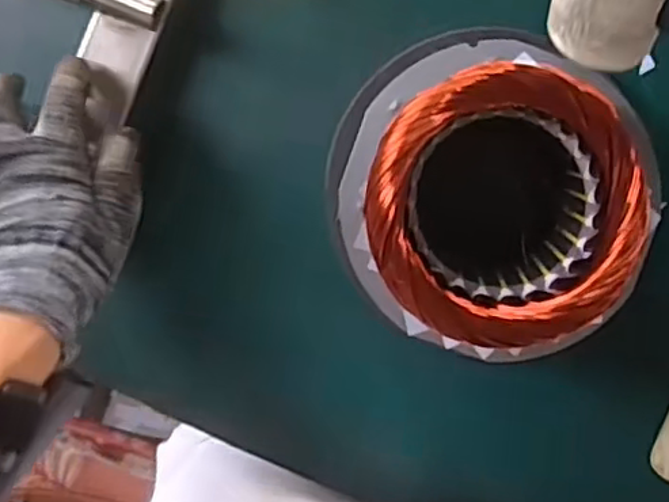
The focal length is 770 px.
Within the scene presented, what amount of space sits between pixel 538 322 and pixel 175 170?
0.241 m

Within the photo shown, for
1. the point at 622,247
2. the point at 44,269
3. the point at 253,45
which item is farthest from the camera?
the point at 253,45

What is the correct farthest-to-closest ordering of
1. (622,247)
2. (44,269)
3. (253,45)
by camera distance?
(253,45)
(44,269)
(622,247)

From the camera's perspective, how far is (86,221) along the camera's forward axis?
15.78 inches

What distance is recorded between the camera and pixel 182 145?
0.476 m

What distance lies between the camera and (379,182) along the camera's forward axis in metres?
0.338

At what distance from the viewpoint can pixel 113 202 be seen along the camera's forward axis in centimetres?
41.9

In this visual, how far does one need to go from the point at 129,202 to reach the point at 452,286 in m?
0.177

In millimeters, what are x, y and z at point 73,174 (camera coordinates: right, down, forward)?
(-131, -40, 418)

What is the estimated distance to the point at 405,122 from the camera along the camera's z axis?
34.2 centimetres

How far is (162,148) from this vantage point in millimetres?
474

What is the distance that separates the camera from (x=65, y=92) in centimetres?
42.6

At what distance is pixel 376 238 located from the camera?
0.340 m

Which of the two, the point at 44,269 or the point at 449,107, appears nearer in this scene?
the point at 449,107

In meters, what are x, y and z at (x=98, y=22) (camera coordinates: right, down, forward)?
(-0.135, -0.133, 0.464)

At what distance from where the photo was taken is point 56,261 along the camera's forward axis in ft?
1.286

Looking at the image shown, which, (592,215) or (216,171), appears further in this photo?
(216,171)

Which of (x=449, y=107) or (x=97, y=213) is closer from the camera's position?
(x=449, y=107)

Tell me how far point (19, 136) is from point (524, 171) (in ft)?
0.877

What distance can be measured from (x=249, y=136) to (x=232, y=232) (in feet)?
0.197

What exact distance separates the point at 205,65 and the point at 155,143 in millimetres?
54

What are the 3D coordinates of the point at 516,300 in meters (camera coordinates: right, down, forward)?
(0.087, 0.024, 0.364)

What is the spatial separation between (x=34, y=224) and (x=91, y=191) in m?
0.033
